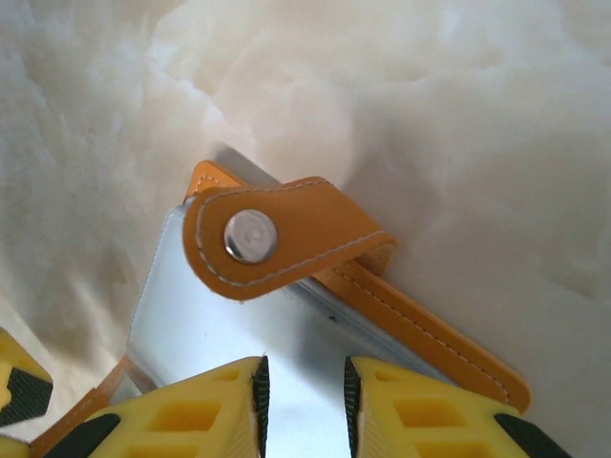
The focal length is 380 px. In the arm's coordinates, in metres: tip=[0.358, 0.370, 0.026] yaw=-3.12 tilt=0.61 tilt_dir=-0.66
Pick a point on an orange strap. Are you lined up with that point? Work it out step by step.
Orange strap: pixel (315, 238)
Where the gripper would land, going straight down: (318, 366)
Offset right in the picture ~ 0.007 m
Offset up in the picture ~ 0.035 m
Picture right, in the arm's axes = (cos(yaw), sin(yaw)) = (cos(-3.12), sin(-3.12)) = (-1.000, -0.022)
Picture up, in the arm's axes = (-sin(yaw), cos(yaw)) = (0.022, -1.000)
Move = offset right * picture right + offset up * picture up = 0.007 * (-1.000, -0.022) + 0.035 * (0.022, -1.000) = (-0.006, -0.035) m
Target = tip + move = (0.358, 0.370) + (-0.006, -0.035) = (0.352, 0.335) m
Length of the move = sqrt((-0.006)**2 + (-0.035)**2) = 0.036 m
Lined up (within 0.02 m)? 0.036 >= 0.02, so no
